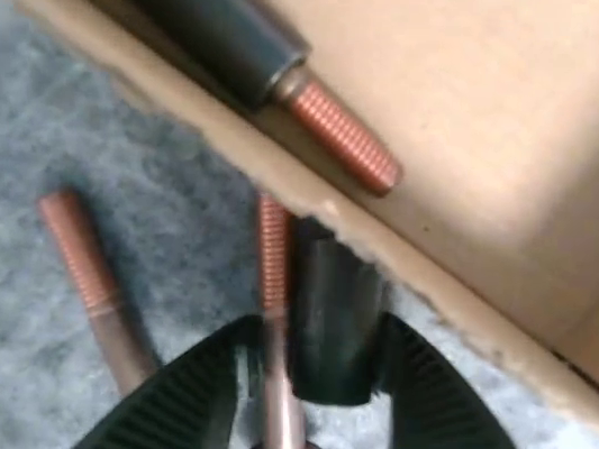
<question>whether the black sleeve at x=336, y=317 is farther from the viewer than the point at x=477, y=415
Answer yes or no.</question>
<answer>Yes.</answer>
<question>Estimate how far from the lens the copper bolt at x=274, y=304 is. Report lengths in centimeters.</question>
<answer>12.5</answer>
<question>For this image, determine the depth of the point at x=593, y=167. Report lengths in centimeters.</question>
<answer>12.3</answer>
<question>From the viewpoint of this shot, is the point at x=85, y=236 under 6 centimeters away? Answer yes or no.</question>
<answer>No.</answer>
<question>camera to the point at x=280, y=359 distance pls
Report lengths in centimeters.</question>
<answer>12.6</answer>
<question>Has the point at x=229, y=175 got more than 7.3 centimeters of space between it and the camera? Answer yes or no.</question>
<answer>Yes.</answer>
